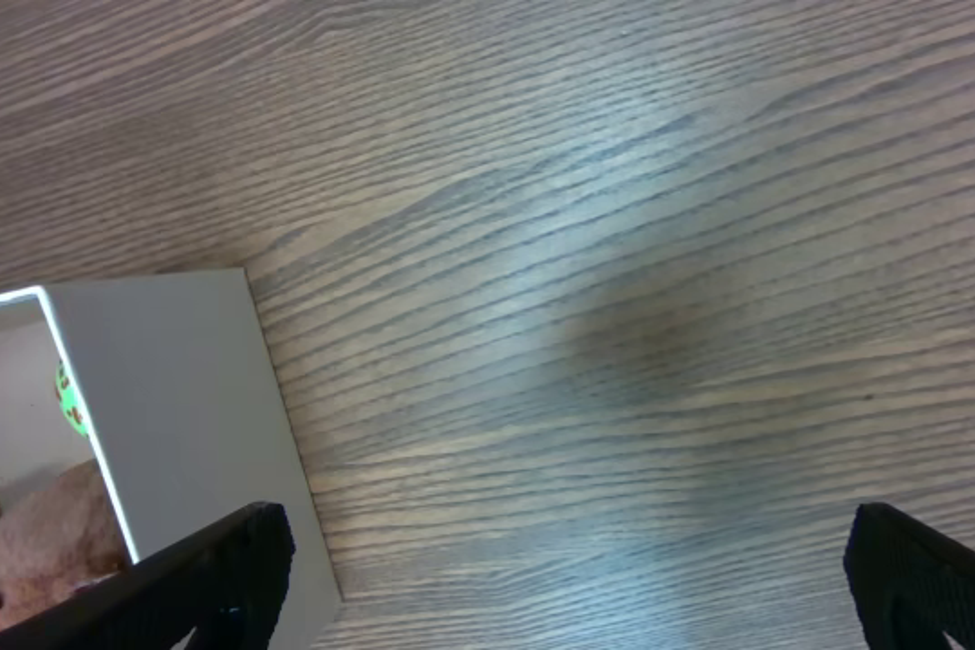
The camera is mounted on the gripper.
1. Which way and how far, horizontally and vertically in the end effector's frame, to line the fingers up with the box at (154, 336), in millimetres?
158 millimetres to the left / 27 millimetres down
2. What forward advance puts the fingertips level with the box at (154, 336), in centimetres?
13.0 centimetres
